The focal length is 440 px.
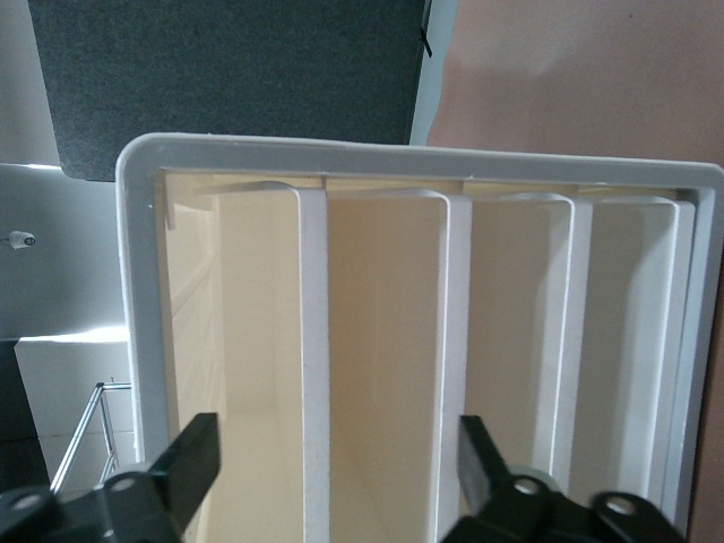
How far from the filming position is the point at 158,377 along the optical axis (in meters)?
0.168

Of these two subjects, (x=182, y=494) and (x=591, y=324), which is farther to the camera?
(x=591, y=324)

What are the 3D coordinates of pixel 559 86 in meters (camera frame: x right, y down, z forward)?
(0.162, -0.159, 0.365)

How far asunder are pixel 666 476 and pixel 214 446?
25.7 cm

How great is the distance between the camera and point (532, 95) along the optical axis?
0.400 m

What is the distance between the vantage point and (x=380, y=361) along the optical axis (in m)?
0.239

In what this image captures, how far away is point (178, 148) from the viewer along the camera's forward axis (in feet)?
0.513

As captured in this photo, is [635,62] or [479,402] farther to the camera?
[635,62]

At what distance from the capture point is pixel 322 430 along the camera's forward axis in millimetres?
187

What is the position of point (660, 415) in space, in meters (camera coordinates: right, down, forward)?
(0.169, 0.080, 0.249)

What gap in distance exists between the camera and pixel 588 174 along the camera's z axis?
0.671 ft

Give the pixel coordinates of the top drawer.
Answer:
(243, 375)

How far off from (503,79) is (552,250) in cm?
28.6

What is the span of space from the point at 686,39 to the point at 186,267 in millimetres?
314

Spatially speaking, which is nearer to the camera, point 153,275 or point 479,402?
point 153,275

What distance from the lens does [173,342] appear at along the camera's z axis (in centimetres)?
17.6

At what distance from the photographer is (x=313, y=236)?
0.580 feet

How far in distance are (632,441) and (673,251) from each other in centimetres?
11.8
